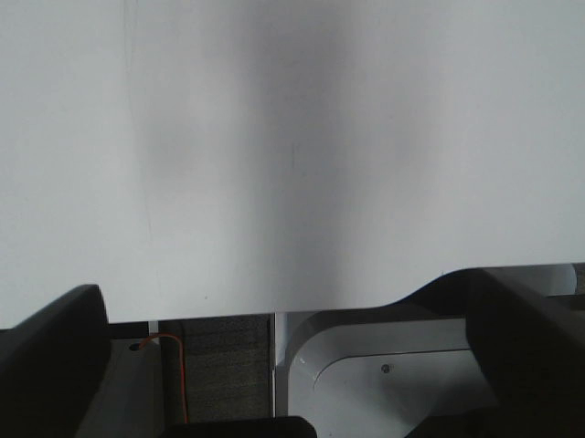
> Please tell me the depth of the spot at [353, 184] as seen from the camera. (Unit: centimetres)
27.0 cm.
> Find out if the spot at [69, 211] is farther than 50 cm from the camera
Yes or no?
No.
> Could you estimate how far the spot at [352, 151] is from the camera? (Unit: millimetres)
265 mm.
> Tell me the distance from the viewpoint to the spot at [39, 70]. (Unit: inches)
9.3 in.
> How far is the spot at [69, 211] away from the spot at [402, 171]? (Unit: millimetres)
193 mm.
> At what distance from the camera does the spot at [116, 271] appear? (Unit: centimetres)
26.5 cm.
